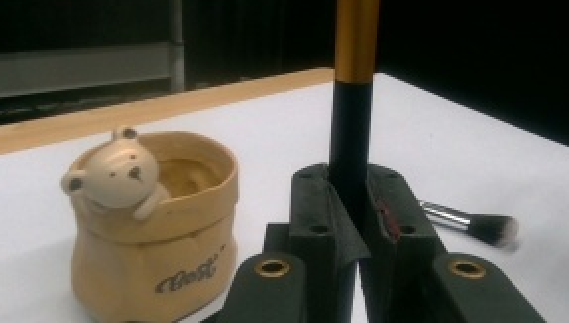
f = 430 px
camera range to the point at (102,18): 160.7 centimetres
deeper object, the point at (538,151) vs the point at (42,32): the point at (42,32)
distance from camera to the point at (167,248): 19.2 centimetres
